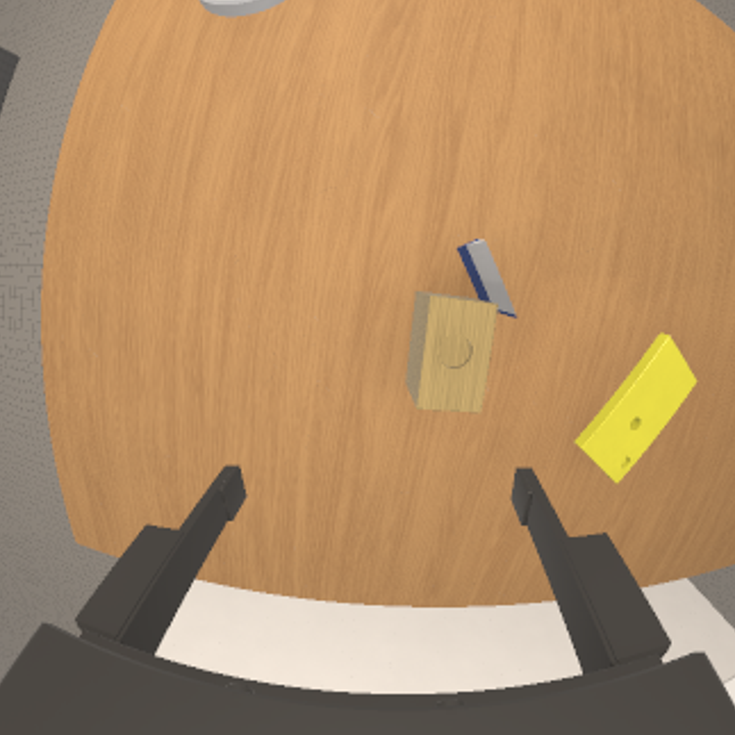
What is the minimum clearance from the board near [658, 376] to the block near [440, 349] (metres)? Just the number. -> 0.117
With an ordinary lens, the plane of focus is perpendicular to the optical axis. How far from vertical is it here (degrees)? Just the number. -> 76
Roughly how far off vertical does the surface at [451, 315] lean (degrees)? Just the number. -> 90
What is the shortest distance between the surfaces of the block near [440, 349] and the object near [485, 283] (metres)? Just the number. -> 0.005
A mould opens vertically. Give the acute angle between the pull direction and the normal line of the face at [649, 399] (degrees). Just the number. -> 0
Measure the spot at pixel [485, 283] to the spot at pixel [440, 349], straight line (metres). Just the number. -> 0.053
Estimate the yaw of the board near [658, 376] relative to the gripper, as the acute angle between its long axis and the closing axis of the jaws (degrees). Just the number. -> 49
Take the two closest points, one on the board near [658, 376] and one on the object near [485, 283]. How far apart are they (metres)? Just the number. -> 0.131
